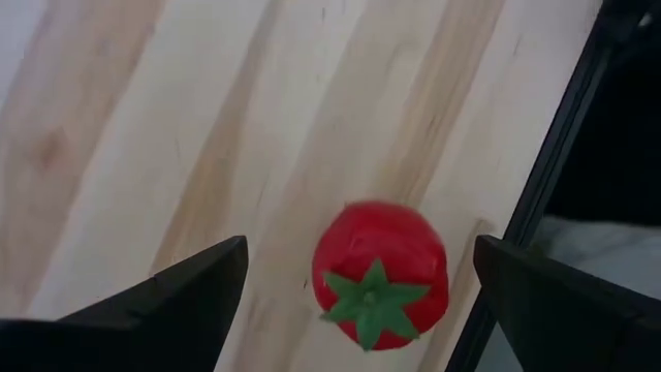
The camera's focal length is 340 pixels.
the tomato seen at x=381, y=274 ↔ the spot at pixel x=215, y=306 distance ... 7.1 cm
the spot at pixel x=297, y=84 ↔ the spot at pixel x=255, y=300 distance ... 12.1 cm
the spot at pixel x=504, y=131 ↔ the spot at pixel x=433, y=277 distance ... 12.0 cm
